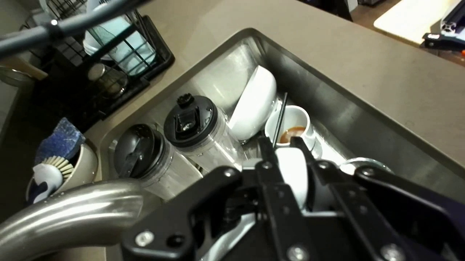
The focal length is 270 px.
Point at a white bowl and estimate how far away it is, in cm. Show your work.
Pixel: (255, 105)
Edge pixels: (239, 98), (270, 113)
Size in pixels = sqrt((270 - 239)^2 + (113 - 98)^2) = 34 px
Real size ≈ 6.9 cm
Depth = focal length * real size / size in pixels = 270 * 6.9 / 34 = 54.8 cm
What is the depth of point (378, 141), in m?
0.364
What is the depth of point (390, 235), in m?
0.075
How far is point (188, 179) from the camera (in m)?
0.516
